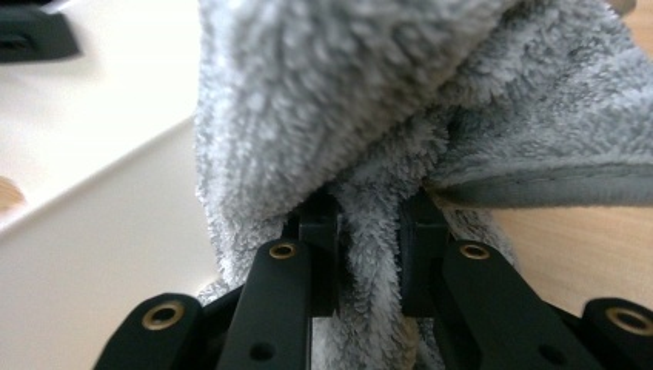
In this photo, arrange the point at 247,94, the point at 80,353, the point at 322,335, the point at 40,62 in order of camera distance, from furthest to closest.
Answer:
the point at 80,353, the point at 40,62, the point at 322,335, the point at 247,94

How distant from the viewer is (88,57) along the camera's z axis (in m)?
0.20

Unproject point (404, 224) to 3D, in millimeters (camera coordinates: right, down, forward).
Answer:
(18, 9, 79)

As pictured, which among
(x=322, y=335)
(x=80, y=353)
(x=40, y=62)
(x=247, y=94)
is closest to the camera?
(x=247, y=94)

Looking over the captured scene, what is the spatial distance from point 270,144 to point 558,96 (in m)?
0.06

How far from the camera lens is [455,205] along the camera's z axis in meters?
0.09

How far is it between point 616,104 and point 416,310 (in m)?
0.06

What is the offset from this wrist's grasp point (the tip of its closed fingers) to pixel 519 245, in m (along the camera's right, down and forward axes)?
(0.094, 0.026, 0.064)

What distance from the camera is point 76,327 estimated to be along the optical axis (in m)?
0.24

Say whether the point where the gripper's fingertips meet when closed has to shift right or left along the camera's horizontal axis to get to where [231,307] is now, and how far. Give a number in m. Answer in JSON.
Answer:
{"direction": "left", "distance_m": 0.028}

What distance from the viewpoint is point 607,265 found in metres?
0.16

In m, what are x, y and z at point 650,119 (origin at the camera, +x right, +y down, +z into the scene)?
(0.067, -0.013, 0.069)

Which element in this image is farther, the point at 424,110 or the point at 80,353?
the point at 80,353

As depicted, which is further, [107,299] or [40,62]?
[107,299]

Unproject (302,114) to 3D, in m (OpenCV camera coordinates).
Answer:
(-0.004, -0.013, 0.064)

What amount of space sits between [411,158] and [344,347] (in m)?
0.05

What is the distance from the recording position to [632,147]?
6.9 centimetres

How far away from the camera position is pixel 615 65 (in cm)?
7.0

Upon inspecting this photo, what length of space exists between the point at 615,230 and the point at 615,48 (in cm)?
13.8

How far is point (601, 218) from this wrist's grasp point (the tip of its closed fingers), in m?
0.15

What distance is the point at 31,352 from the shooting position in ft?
0.76

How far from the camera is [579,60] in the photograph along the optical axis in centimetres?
7.2

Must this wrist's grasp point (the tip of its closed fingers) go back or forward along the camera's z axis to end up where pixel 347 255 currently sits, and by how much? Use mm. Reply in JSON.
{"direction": "back", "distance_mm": 29}

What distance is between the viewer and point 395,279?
0.08 meters

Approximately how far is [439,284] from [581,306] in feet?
0.44

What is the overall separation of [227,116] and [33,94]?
0.21 metres

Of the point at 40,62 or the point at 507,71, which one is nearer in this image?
the point at 507,71
